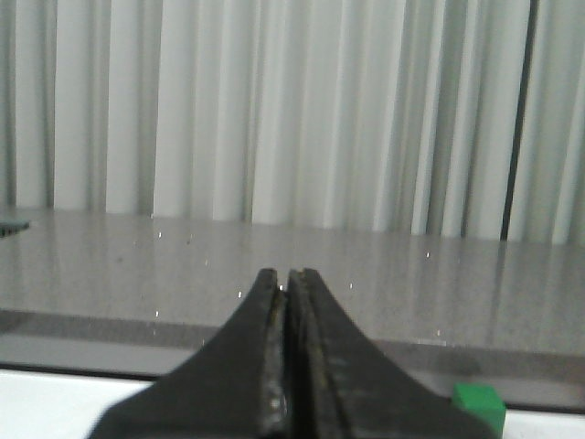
<question>how far away is the spot at pixel (162, 181) from the camera in this shot
(in mm) Just the number.</question>
<answer>1242</answer>
<question>How far back from the lens is the spot at pixel (218, 31)? (in mm) Just the number.</question>
<answer>1174</answer>
<question>At what distance from the camera does the spot at pixel (79, 402) appear? (in mm) Just the number.</question>
<answer>584</answer>
<question>Please compute the straight-line distance between the spot at pixel (515, 118) and the spot at pixel (162, 181). (in mm) Just the number.</question>
<answer>950</answer>
